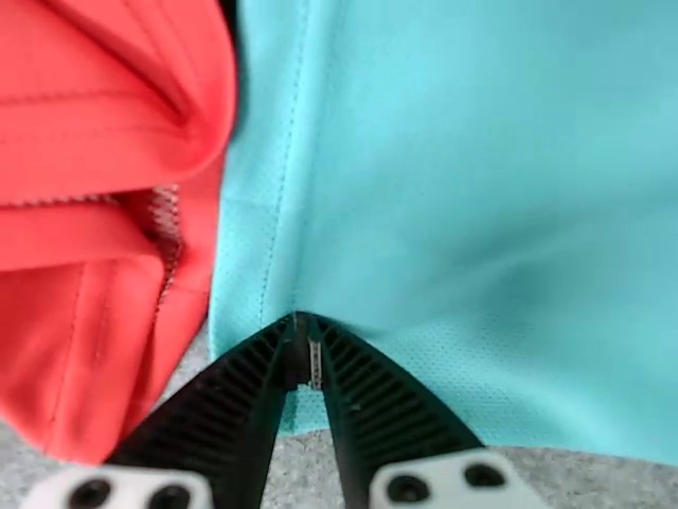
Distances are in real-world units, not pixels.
A straight line from point [109, 441] to point [225, 363] would be 1.7 inches long.
Relative to the camera, point [109, 441] sits at a depth of 4.8 inches.
Between point [644, 71] and point [96, 198], the distance is 4.4 inches.
The distance from the camera to point [36, 369] comes out to 4.2 inches.
